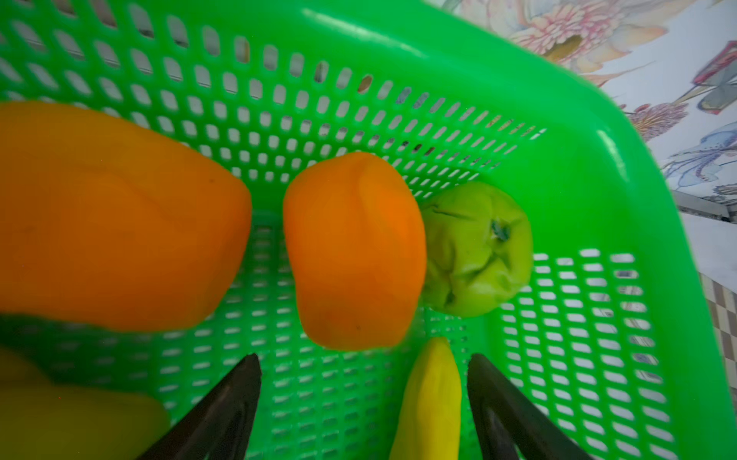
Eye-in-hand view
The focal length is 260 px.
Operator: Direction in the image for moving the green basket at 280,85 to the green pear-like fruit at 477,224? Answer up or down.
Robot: Down.
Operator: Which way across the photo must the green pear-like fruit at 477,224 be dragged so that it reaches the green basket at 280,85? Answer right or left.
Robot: Left.
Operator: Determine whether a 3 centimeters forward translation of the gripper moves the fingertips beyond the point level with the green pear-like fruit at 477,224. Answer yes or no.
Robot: No.
